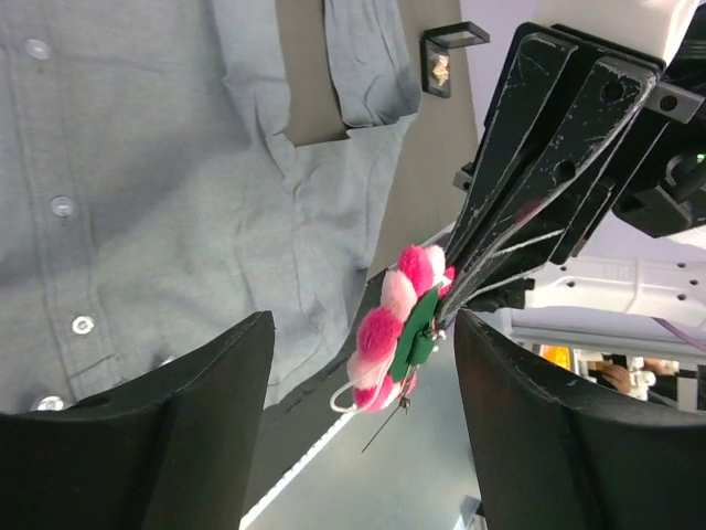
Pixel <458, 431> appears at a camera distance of 28.1 inches.
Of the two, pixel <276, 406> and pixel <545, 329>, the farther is pixel <545, 329>.
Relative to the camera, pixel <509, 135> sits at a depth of 7.3 inches.
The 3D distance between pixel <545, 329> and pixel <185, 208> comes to 30.2 inches.
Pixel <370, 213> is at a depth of 19.5 inches.
